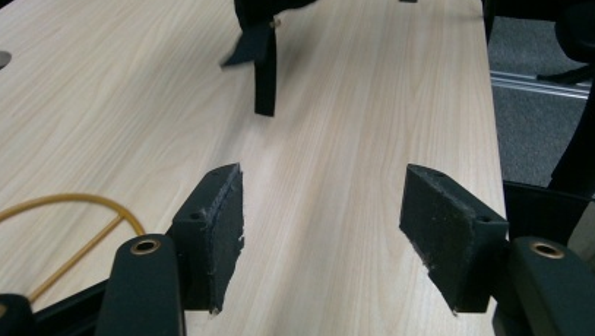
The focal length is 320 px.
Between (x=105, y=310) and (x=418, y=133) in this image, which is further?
(x=418, y=133)

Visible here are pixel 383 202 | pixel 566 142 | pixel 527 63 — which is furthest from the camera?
pixel 527 63

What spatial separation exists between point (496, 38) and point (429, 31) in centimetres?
145.3

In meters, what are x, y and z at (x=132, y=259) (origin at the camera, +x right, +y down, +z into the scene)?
(-0.034, 0.019, 0.065)

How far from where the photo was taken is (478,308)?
0.075 metres

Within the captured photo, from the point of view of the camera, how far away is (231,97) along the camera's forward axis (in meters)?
0.297

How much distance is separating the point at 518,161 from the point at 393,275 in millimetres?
1102

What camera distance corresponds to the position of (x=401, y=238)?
210 mm

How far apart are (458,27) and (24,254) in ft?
1.457

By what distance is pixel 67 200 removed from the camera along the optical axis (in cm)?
23.6

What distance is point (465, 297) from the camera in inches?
2.93

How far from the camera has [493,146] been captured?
252 mm

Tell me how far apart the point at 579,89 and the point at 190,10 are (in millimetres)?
1512

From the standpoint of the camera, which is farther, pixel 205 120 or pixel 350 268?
pixel 205 120

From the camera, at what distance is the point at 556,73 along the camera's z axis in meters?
1.329

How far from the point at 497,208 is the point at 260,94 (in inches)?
7.63

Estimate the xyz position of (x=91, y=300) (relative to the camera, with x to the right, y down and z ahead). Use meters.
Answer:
(-0.043, 0.027, 0.065)

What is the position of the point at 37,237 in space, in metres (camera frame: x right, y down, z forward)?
(-0.183, 0.049, 0.220)

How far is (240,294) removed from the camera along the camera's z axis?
19.4cm

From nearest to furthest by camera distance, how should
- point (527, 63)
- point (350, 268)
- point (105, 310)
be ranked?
point (105, 310)
point (350, 268)
point (527, 63)

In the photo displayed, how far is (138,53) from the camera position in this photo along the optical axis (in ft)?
1.129

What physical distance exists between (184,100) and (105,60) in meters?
0.121
